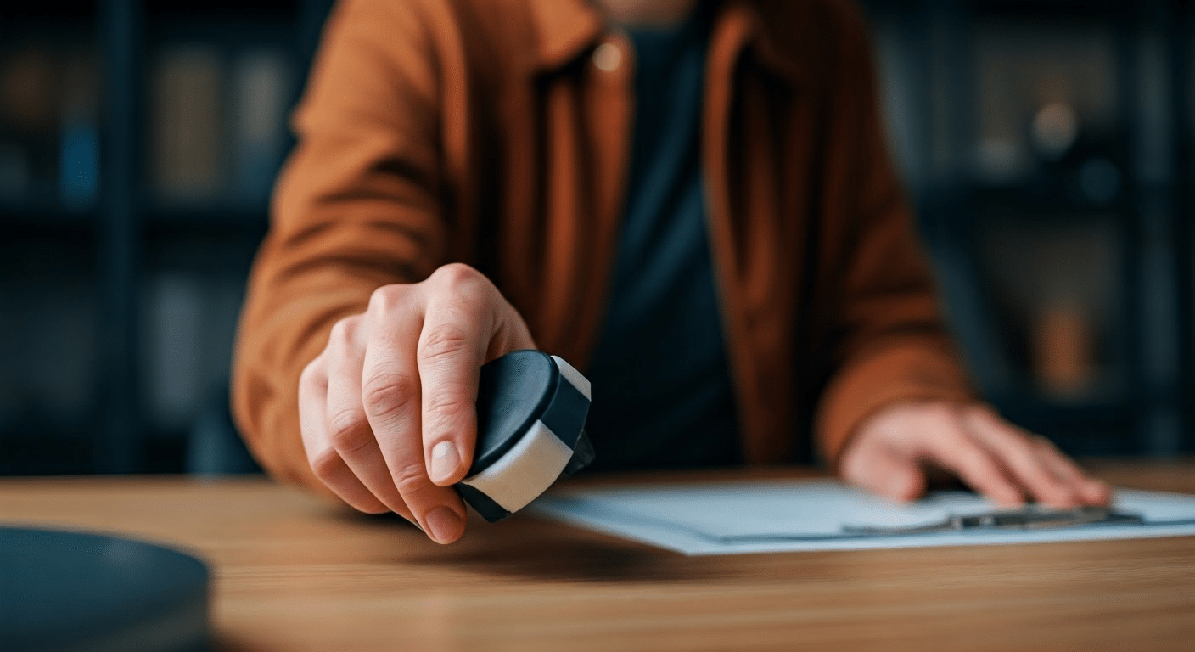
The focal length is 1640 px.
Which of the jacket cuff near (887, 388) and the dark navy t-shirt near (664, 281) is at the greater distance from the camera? dark navy t-shirt
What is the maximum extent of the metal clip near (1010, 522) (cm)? 12.0
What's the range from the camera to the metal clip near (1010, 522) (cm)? 66.7
